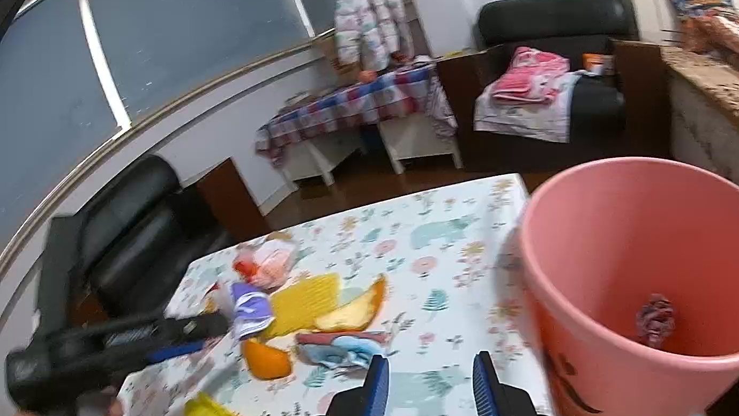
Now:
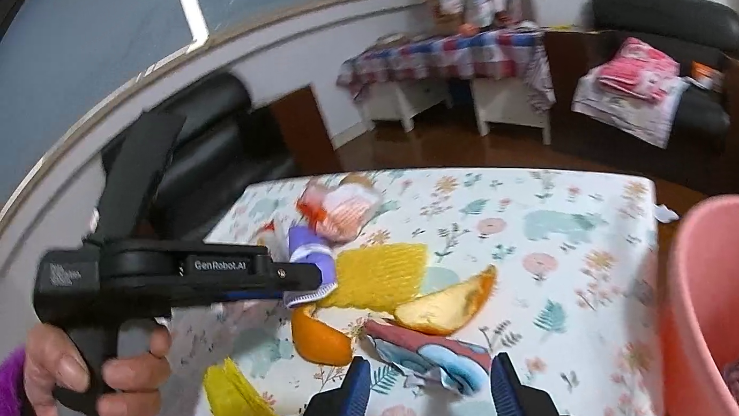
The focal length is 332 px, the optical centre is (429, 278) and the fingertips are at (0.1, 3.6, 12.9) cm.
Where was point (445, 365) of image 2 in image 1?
[351, 348]
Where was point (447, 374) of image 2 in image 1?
[355, 354]
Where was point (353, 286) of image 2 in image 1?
[287, 316]
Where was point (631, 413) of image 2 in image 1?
[506, 351]
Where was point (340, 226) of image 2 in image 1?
[271, 274]
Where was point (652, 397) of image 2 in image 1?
[523, 335]
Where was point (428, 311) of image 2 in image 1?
[341, 318]
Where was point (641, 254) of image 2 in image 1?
[506, 234]
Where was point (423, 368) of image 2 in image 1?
[341, 357]
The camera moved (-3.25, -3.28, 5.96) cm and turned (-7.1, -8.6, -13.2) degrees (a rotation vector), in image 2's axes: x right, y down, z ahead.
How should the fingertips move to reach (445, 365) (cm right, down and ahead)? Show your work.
In image 1: (351, 348)
Lens distortion: small
Without the rotation = (351, 348) rotated by (7.1, 8.6, 13.2) degrees = (394, 292)
Shift in y = 292 - 365 = -73 px
Pixels from centre = 292 - 278 = 14 px
Depth = (focal length × move down - pixels from centre × move ahead) / shift = (332 × (-3.28) - 14 × 5.96) / (-73) = (-1088.96 - 83.44) / (-73) = -1172.4 / (-73) = 16.1 cm
Right of the camera = (x - centre x) × depth / focal length = (445 - 429) × 16.1 / 332 = 0.8 cm
Down from the camera = (y - centre y) × depth / focal length = (365 - 278) × 16.1 / 332 = 4.2 cm
Offset = (right, down, depth) - fingertips = (0.8, 4.2, 16.1) - (0.1, 3.6, 12.9) = (0.7, 0.6, 3.2) cm
Is that point where the fingertips would close? no
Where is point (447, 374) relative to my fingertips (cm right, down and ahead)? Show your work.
In image 1: (355, 354)
Lens distortion: small
Without the rotation = (355, 354) rotated by (7.1, 8.6, 13.2) degrees = (396, 298)
Shift in y = 298 - 374 = -76 px
Pixels from centre = 298 - 278 = 20 px
Depth = (focal length × move down - pixels from centre × move ahead) / shift = (332 × (-3.28) - 20 × 5.96) / (-76) = (-1088.96 - 119.2) / (-76) = -1208.16 / (-76) = 15.9 cm
Right of the camera = (x - centre x) × depth / focal length = (447 - 429) × 15.9 / 332 = 0.9 cm
Down from the camera = (y - centre y) × depth / focal length = (374 - 278) × 15.9 / 332 = 4.6 cm
Offset = (right, down, depth) - fingertips = (0.9, 4.6, 15.9) - (0.1, 3.6, 12.9) = (0.8, 1.0, 3.0) cm
Is that point where the fingertips would close? no
